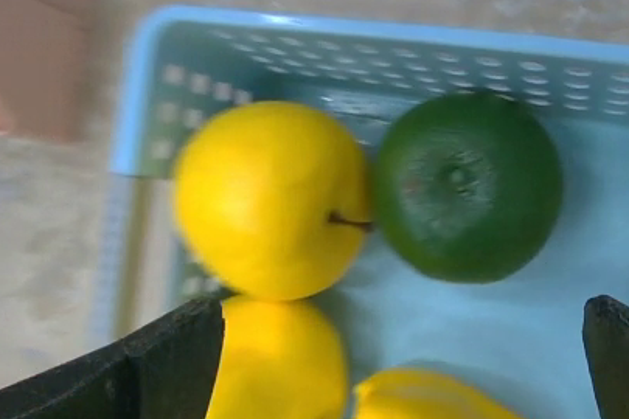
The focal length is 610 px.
(1) gripper to the basket at <598, 59>: go left or go right?
Solution: right
(2) If we only count the gripper's forward direction, how far is the basket at <598, 59> from the fingertips? Use centimeters. Digits only.
Solution: 7.8
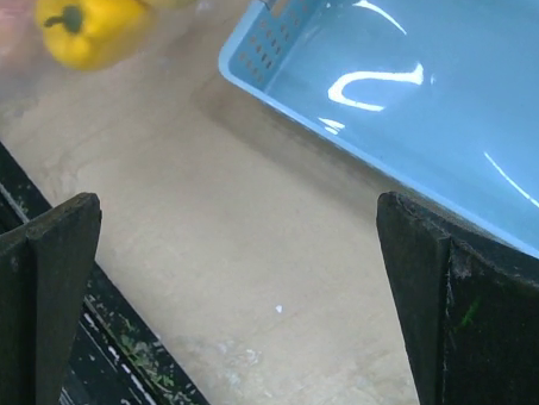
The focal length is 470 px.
(3) gripper to the yellow pepper at <91, 18>: go left or go right?
Solution: left
(4) If we only count the gripper's forward direction, how far is the light-blue slotted basket at <424, 88> from the fingertips? Use centimeters. Digits only.
Solution: 20.2
